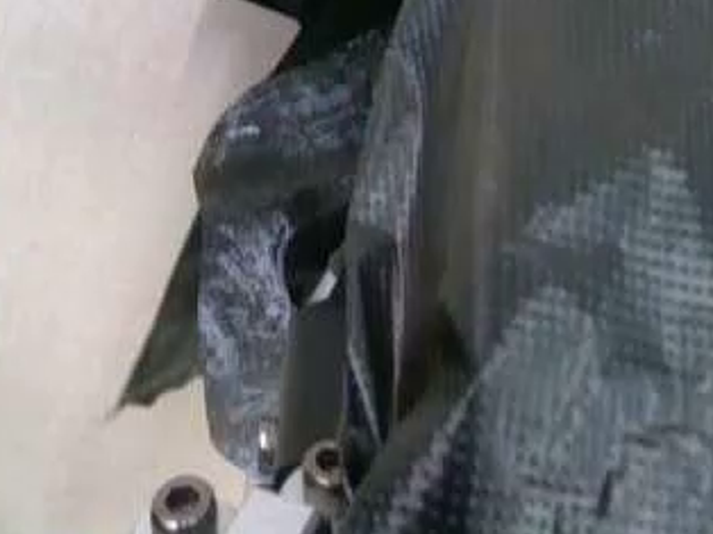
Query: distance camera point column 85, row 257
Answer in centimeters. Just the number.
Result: 35.6
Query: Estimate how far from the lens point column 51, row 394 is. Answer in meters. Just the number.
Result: 0.399
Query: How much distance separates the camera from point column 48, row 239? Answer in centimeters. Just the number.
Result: 34.8
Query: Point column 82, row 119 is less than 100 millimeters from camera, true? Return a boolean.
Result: False
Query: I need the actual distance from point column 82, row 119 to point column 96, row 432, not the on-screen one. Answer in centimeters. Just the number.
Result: 15.9
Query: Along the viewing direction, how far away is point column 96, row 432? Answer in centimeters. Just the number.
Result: 41.8
